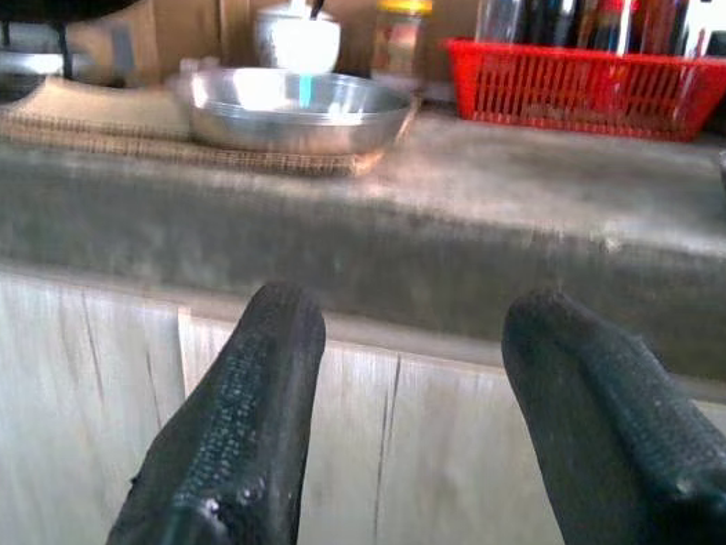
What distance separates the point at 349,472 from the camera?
40.8 centimetres

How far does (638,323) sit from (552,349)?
10.29 inches

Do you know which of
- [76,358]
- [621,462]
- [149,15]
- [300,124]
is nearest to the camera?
[621,462]

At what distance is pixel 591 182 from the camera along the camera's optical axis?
415 millimetres

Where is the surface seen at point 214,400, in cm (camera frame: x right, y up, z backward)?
(-1.7, -1.5, -6.6)

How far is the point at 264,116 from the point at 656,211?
253mm

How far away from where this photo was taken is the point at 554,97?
596 millimetres

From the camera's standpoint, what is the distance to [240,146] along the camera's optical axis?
0.37 meters

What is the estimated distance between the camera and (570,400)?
0.08m

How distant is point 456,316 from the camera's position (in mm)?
337

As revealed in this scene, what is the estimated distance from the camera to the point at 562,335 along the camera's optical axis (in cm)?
8.3

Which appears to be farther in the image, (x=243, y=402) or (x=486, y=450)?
(x=486, y=450)

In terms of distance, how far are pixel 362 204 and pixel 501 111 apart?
35.5 centimetres

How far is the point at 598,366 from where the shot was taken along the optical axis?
7.2cm

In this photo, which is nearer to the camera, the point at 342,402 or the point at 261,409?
the point at 261,409

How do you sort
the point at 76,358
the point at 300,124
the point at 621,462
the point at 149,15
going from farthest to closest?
the point at 149,15
the point at 76,358
the point at 300,124
the point at 621,462

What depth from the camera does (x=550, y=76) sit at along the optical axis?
1.910ft

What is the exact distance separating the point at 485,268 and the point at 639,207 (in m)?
0.12

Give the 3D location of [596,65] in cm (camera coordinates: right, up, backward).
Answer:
(23.8, 21.1, -56.4)

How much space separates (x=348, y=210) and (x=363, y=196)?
0.61 inches

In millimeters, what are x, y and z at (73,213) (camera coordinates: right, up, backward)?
(-192, 39, -372)

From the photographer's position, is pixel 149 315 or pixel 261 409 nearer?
pixel 261 409

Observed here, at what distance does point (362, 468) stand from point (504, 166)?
0.832ft
